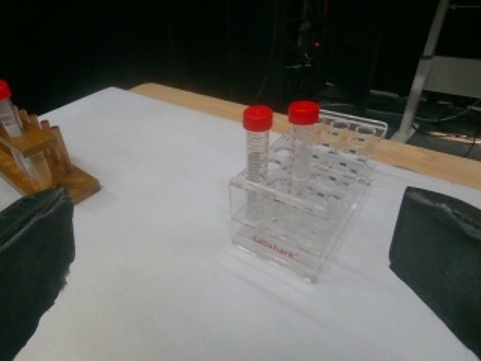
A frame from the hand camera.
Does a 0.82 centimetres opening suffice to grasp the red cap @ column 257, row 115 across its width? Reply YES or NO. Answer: NO
